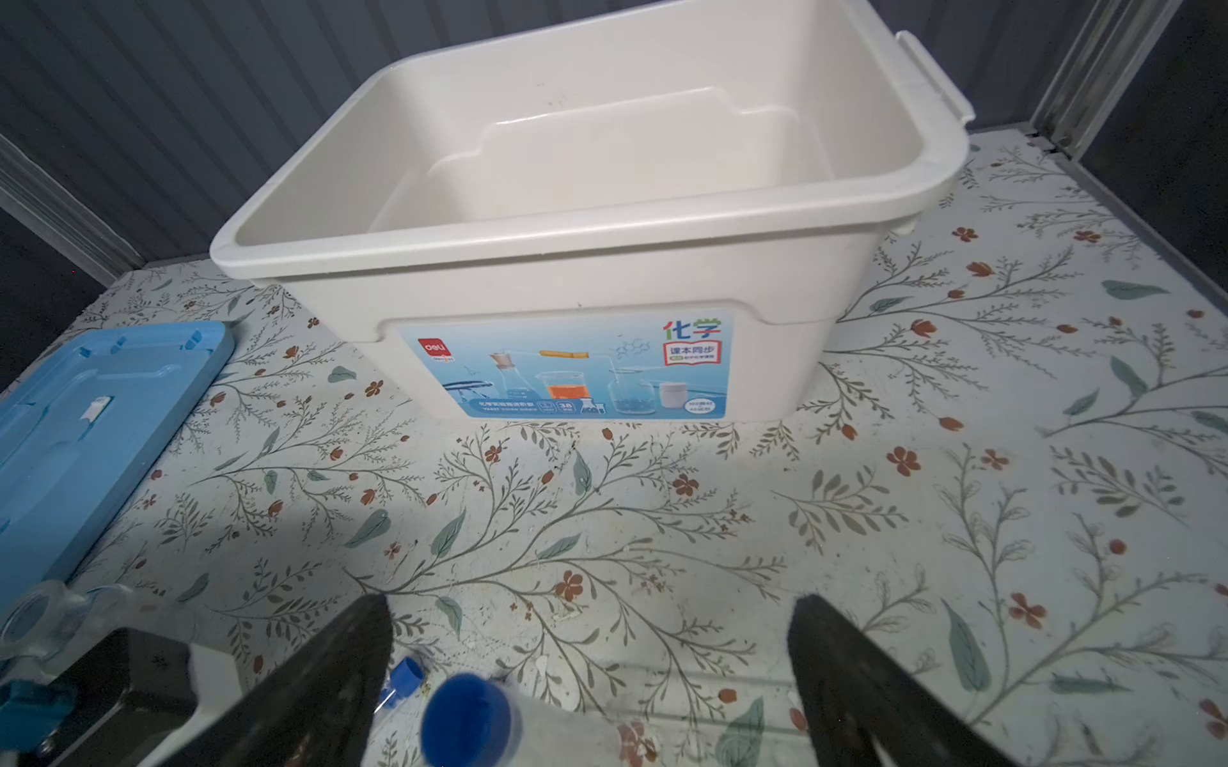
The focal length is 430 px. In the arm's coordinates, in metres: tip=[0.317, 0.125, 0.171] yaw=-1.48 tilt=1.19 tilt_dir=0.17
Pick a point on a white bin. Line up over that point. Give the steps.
White bin: at (637, 264)
Where the gripper would land: (649, 703)
Error right in the image ≈ 0.020 m, ignoring height (the point only appears left of the landing spot because of the viewpoint)
Error up in the image ≈ 0.125 m
Image right, in the arm's axes = (cos(yaw), sin(yaw)) = (cos(-1.48), sin(-1.48)) = (0.091, -0.996)
Image up, in the arm's axes = (-sin(yaw), cos(yaw)) = (0.996, 0.091)
Move = error right · image right + error up · image up = 0.020 · (0.091, -0.996) + 0.125 · (0.996, 0.091) = (0.126, -0.009) m
Target = tip + move = (0.317, 0.125) + (0.126, -0.009) = (0.443, 0.116) m
Length of the move = √(0.126² + (-0.009)²) = 0.126 m
Lined up before the move (within 0.02 m)? 0.126 ≥ 0.02, so no
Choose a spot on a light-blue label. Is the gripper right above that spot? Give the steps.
Light-blue label: at (637, 365)
Where the gripper would land: (649, 703)
Error right in the image ≈ 0.013 m, ignoring height (the point only appears left of the landing spot because of the viewpoint)
Error up in the image ≈ 0.136 m
Image right, in the arm's axes = (cos(yaw), sin(yaw)) = (cos(-1.48), sin(-1.48)) = (0.091, -0.996)
Image up, in the arm's axes = (-sin(yaw), cos(yaw)) = (0.996, 0.091)
Move = error right · image right + error up · image up = 0.013 · (0.091, -0.996) + 0.136 · (0.996, 0.091) = (0.137, -0.001) m
Target = tip + move = (0.317, 0.125) + (0.137, -0.001) = (0.454, 0.124) m
Length of the move = √(0.137² + (-0.001)²) = 0.137 m
Lined up (within 0.02 m)? 0.137 ≥ 0.02, so no
